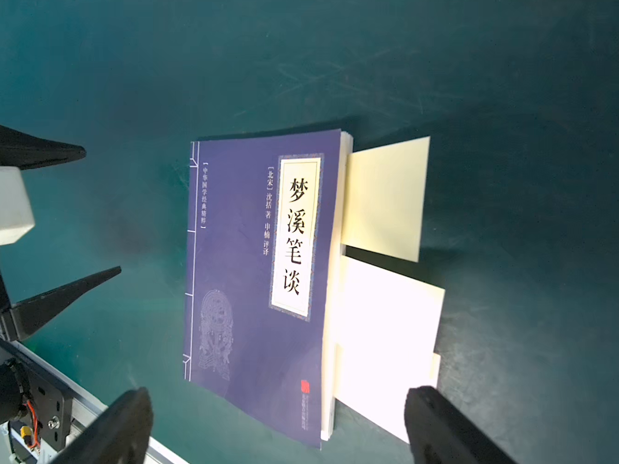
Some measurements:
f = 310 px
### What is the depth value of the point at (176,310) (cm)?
25.7

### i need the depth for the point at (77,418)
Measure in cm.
31.2

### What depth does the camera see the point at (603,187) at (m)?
0.167

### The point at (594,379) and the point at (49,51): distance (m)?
0.523

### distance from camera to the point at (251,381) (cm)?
23.1

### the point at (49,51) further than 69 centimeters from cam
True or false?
false

